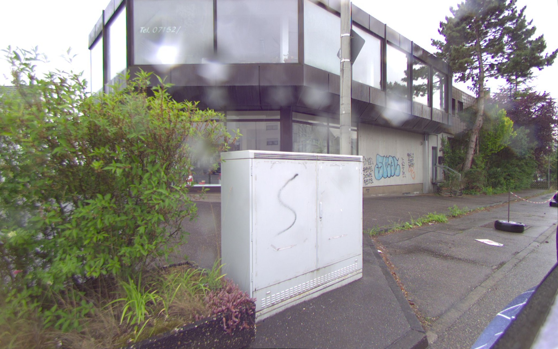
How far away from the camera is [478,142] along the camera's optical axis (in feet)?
64.2

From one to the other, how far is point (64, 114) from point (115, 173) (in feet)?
2.10

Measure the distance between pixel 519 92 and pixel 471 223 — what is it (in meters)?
27.5

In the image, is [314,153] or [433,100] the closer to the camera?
[314,153]

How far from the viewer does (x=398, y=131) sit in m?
15.7

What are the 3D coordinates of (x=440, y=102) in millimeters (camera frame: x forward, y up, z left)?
(17759, 4078, -10190)

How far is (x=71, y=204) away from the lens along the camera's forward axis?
1959 mm

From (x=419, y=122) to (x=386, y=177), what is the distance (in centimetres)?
325

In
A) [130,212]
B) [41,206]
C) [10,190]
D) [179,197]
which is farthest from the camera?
[130,212]

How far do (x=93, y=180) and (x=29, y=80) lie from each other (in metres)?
0.82

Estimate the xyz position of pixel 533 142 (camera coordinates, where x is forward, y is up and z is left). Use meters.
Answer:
(23.36, 2.24, -20.92)

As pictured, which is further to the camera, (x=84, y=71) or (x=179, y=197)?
(x=179, y=197)

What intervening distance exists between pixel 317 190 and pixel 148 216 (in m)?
5.36

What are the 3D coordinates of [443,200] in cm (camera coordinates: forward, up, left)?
(1300, -128, -756)

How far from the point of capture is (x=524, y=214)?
33.9 feet

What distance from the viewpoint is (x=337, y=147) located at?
49.4ft

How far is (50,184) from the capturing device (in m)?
1.91

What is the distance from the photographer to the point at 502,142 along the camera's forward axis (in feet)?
62.7

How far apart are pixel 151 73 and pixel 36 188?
40.0 inches

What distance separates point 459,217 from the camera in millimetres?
9271

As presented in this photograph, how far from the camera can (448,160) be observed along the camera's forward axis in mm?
19523

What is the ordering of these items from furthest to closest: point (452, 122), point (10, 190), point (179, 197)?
point (452, 122), point (179, 197), point (10, 190)

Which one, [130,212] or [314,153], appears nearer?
[314,153]
